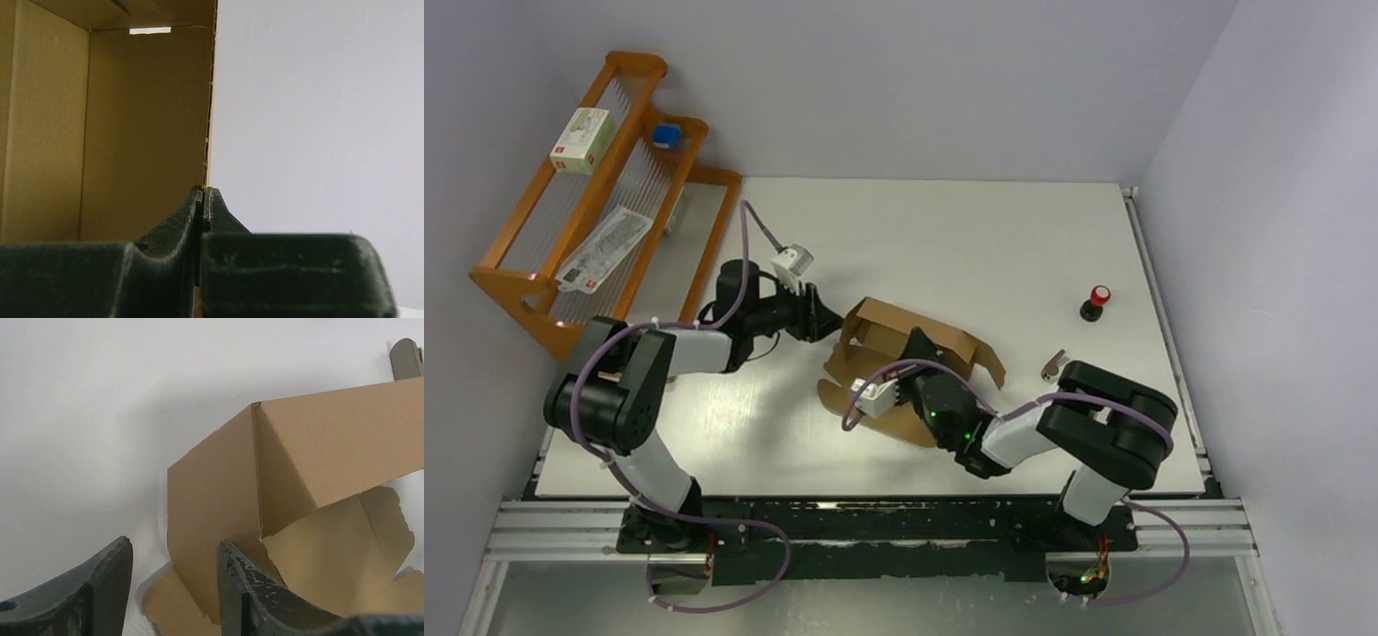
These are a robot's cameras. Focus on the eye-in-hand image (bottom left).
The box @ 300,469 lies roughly 6.0 centimeters from the fingertips.
